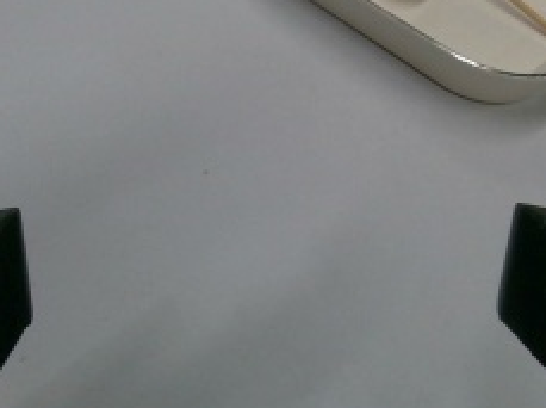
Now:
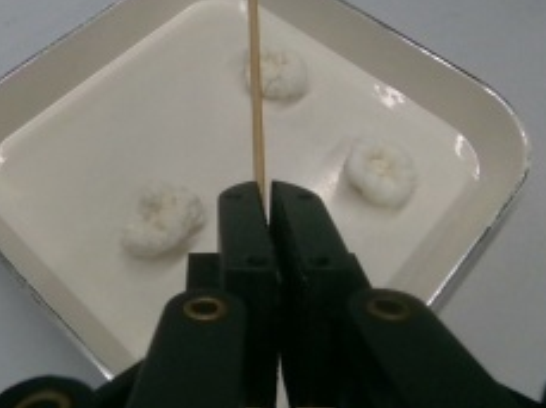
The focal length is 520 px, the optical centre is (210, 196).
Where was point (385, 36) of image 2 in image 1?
out of view
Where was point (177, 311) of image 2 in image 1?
on the gripper
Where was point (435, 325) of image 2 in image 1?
on the gripper
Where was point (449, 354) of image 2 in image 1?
on the gripper
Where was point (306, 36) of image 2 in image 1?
out of view
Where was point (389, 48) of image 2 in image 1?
out of view
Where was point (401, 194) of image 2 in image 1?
out of view
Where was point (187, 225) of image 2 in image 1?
out of view
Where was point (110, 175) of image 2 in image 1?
out of view
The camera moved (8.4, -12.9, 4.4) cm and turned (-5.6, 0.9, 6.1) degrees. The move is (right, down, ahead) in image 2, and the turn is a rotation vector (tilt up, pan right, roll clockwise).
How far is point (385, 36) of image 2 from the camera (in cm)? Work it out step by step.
In image 1: out of view, so can't triangulate
Estimated depth ≈ 18.9 cm
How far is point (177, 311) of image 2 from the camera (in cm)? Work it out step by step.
In image 1: it moves with the camera, so can't triangulate
Estimated depth ≈ 7.0 cm
